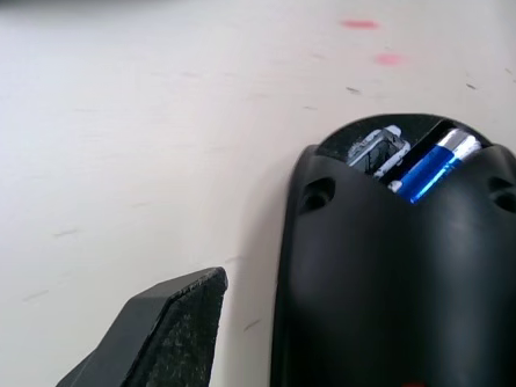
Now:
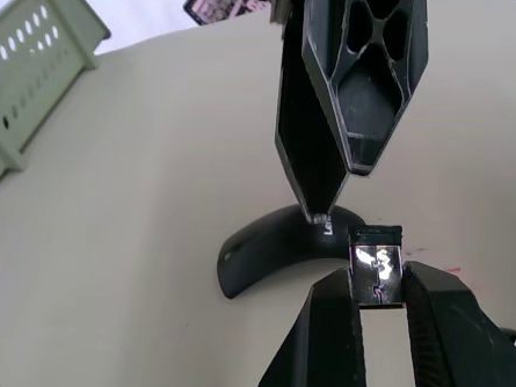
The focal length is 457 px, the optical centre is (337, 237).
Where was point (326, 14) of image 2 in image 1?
moved
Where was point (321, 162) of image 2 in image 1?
out of view
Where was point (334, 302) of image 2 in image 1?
on the gripper
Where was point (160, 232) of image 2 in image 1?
out of view
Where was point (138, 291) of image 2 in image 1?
out of view
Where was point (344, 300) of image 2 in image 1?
on the gripper
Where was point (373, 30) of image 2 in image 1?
moved
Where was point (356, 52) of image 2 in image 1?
moved
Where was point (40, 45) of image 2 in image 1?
out of view
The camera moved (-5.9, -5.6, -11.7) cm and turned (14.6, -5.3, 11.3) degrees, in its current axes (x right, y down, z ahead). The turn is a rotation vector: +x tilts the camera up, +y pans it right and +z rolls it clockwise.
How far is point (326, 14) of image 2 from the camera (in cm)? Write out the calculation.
In image 1: it moved, so can't triangulate
Depth by eye ≈ 10.1 cm
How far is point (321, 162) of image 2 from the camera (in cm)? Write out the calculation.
In image 1: out of view, so can't triangulate
Depth by eye ≈ 16.3 cm
